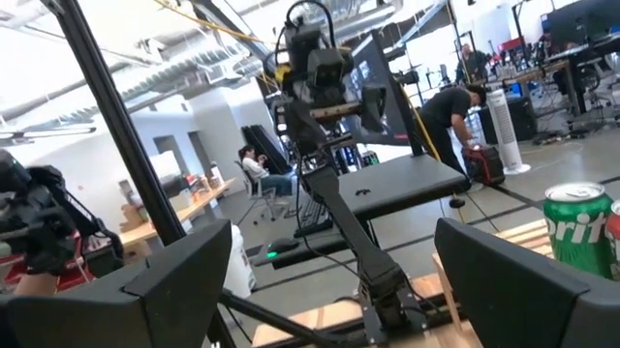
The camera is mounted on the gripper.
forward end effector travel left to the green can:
22.0 cm
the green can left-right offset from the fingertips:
29.4 cm to the right
